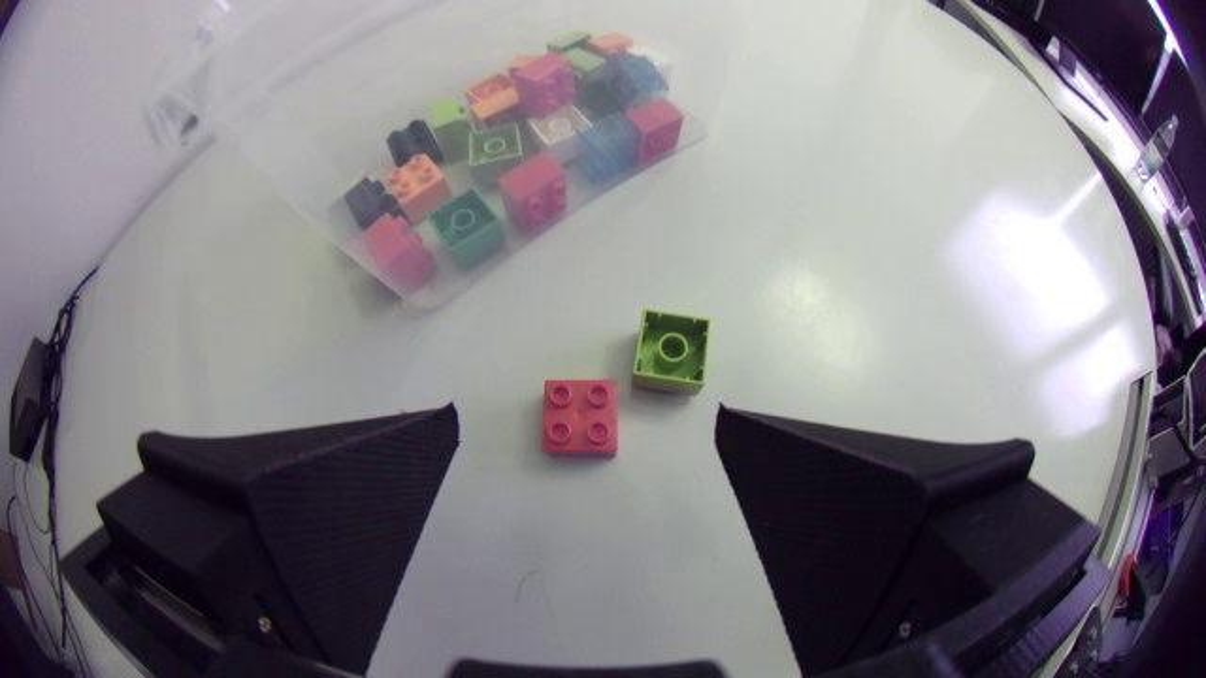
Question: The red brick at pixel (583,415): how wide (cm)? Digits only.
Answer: 3.2

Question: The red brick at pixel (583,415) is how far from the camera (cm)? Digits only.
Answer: 17.7

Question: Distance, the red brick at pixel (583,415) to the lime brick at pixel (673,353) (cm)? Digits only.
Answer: 5.1

